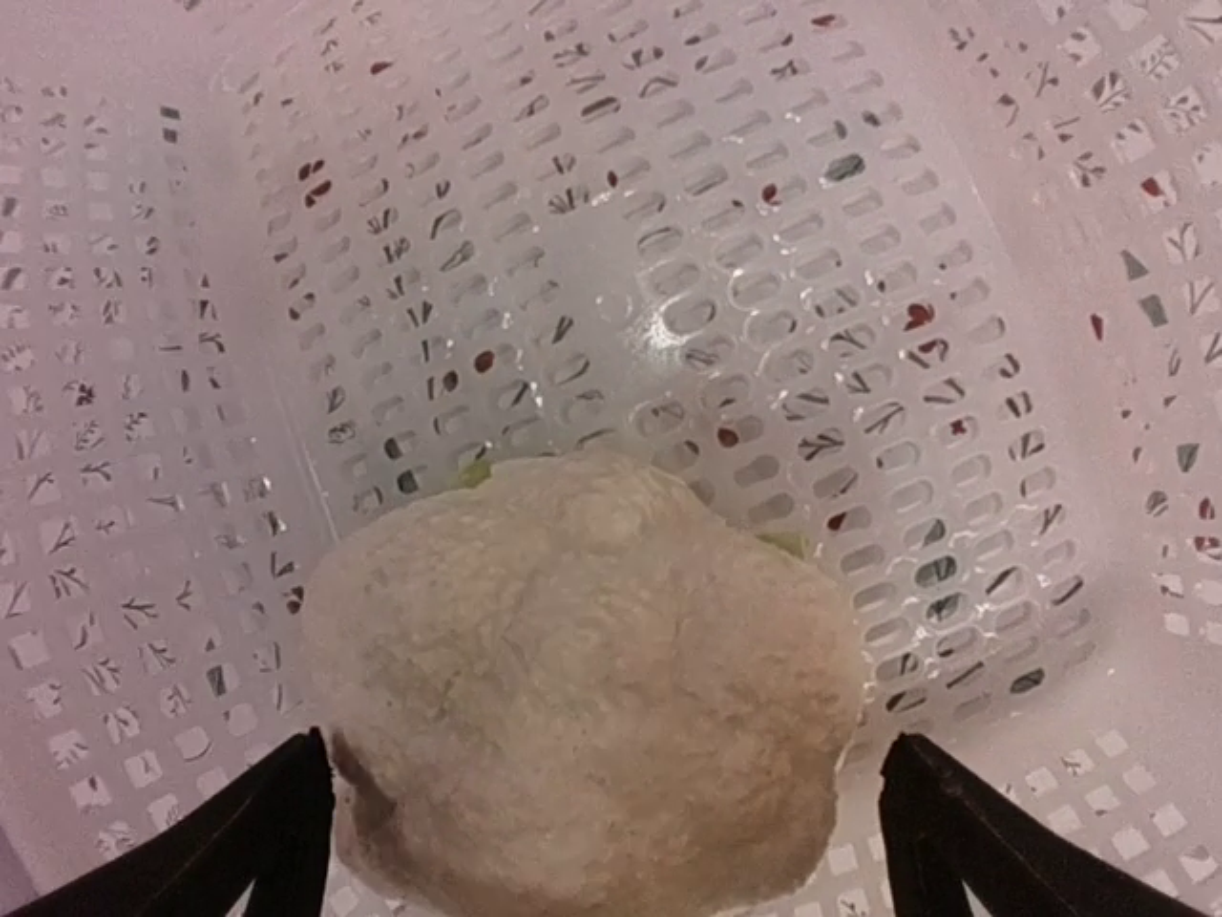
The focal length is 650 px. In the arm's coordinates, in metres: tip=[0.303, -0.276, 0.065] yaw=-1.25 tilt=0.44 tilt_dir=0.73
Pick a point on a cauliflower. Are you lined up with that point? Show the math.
Cauliflower: pixel (592, 692)
Spot straight below the gripper: (607, 779)
Error right in the picture: about 0.000 m
Error up in the picture: about 0.020 m
Picture right, in the arm's axes = (cos(yaw), sin(yaw)) = (cos(-1.25), sin(-1.25)) = (0.315, -0.949)
Picture up, in the arm's axes = (-sin(yaw), cos(yaw)) = (0.949, 0.315)
Move = error right * picture right + error up * picture up = 0.000 * (0.315, -0.949) + 0.020 * (0.949, 0.315) = (0.019, 0.006) m
Target = tip + move = (0.303, -0.276) + (0.019, 0.006) = (0.322, -0.270) m
Distance to move = sqrt(0.019^2 + 0.006^2) = 0.01992 m
Lined up (within 0.02 m)? 0.01992 < 0.02, so yes
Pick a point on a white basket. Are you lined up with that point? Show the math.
White basket: pixel (875, 258)
Spot straight below the gripper: (607, 779)
Error right in the picture: about 0.053 m
Error up in the picture: about 0.094 m
Picture right, in the arm's axes = (cos(yaw), sin(yaw)) = (cos(-1.25), sin(-1.25)) = (0.315, -0.949)
Picture up, in the arm's axes = (-sin(yaw), cos(yaw)) = (0.949, 0.315)
Move = error right * picture right + error up * picture up = 0.053 * (0.315, -0.949) + 0.094 * (0.949, 0.315) = (0.106, -0.021) m
Target = tip + move = (0.303, -0.276) + (0.106, -0.021) = (0.409, -0.297) m
Distance to move = sqrt(0.106^2 + (-0.021)^2) = 0.108 m
Lined up (within 0.02 m)? 0.108 >= 0.02, so no
